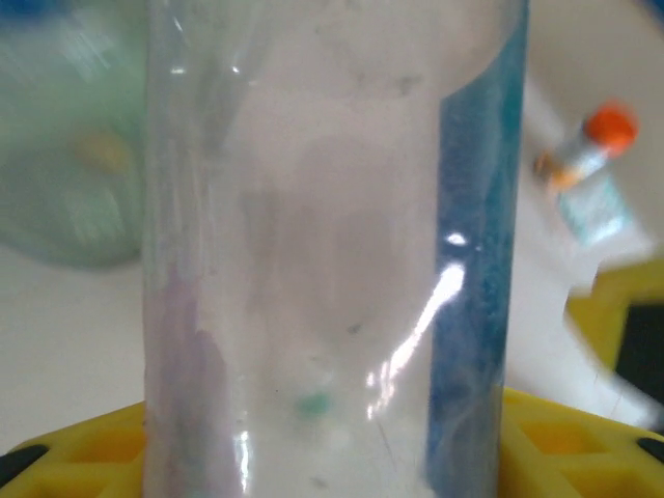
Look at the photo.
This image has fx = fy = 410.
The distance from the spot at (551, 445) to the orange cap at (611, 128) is 48.4 centimetres.
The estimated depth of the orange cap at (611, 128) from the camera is 44.1 centimetres.
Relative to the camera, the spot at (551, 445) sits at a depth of 7.2 centimetres.
